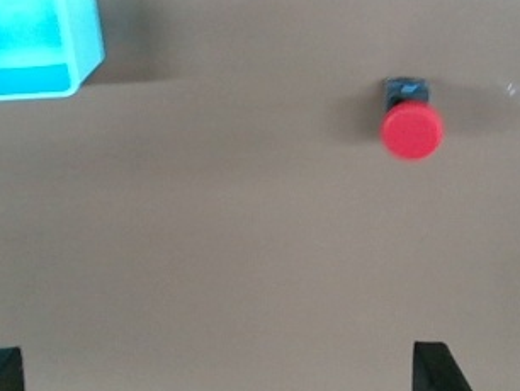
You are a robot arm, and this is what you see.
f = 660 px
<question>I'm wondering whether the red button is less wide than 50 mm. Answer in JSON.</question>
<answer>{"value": true}</answer>
